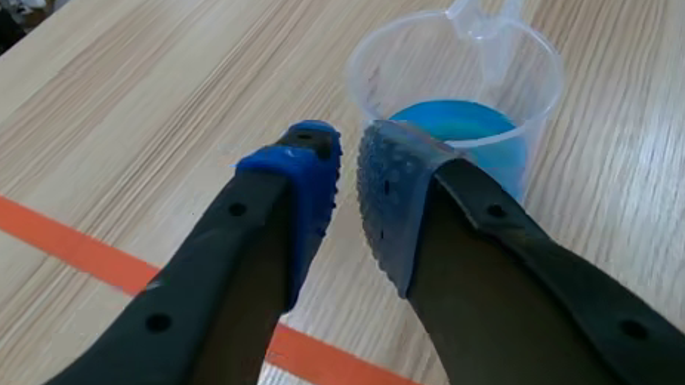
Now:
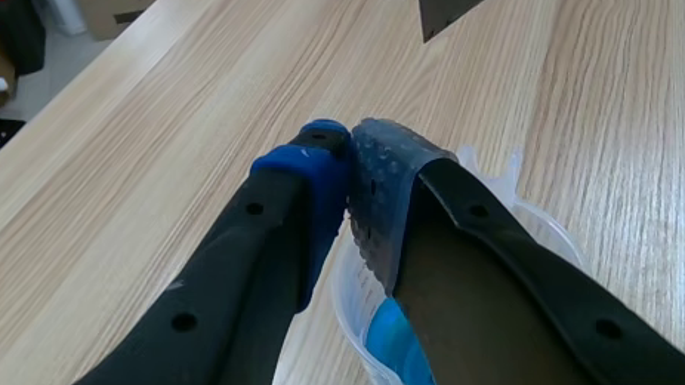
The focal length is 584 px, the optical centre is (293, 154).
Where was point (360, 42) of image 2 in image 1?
out of view
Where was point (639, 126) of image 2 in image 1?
[641, 11]
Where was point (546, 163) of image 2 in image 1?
[549, 37]
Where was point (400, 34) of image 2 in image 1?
out of view
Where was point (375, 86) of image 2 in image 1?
out of view
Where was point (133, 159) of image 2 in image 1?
[173, 23]
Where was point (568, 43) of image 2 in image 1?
out of view
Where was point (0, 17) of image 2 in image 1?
out of view
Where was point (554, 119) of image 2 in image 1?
[562, 2]
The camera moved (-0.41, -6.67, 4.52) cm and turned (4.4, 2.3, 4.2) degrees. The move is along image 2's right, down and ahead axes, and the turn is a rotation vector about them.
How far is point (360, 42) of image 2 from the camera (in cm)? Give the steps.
In image 1: out of view, so can't triangulate
Depth ≈ 49.9 cm
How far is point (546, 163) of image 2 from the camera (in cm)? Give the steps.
In image 1: (549, 37)
Lens distortion: small
Without the rotation = (549, 37) rotated by (-4.4, -2.3, -4.2) degrees = (511, 68)
Parallax in y = 68 − 163 = -95 px
Pixels from centre = 68 − 154 = -86 px
Depth = (focal length × move down − pixels from centre × move ahead) ÷ parallax = (584 × (-6.67) − (-86) × 4.52) ÷ (-95) = (-3895.28 − (-388.72)) ÷ (-95) = -3506.56 ÷ (-95) = 36.9 cm
